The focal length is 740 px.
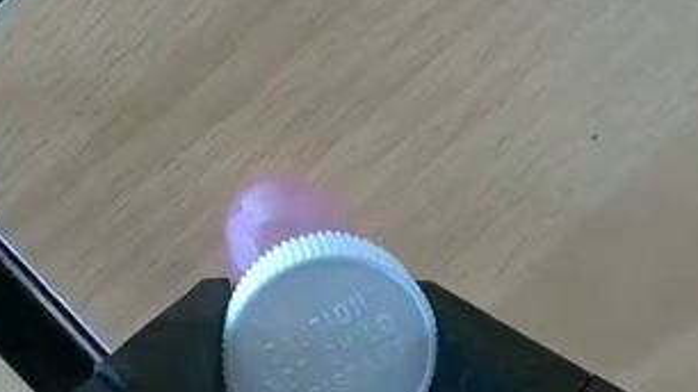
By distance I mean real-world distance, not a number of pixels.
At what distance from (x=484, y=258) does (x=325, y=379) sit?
72 mm

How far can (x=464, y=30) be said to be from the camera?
15.3 centimetres

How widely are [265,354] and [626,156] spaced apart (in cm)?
9.9

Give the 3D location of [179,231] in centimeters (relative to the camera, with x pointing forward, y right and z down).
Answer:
(14.9, -3.5, 0.7)

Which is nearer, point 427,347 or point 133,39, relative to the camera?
point 427,347

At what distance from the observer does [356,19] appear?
0.496ft

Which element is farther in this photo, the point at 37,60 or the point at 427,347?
the point at 37,60

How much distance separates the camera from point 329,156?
0.152 m

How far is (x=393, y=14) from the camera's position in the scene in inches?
5.98

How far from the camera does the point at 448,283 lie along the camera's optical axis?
15.5 centimetres

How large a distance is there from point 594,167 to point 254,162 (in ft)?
0.228

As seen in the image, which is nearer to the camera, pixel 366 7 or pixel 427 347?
pixel 427 347

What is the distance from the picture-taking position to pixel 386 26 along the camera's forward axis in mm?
152

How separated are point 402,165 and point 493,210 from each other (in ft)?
0.069

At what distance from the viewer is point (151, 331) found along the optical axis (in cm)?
8.3

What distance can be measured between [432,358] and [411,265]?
0.063m

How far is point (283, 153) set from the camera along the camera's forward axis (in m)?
0.151

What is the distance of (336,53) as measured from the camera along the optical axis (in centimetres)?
15.1

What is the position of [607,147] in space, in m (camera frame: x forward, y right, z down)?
(0.157, 0.052, -0.010)

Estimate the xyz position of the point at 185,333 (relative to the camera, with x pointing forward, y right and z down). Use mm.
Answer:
(83, -19, 16)
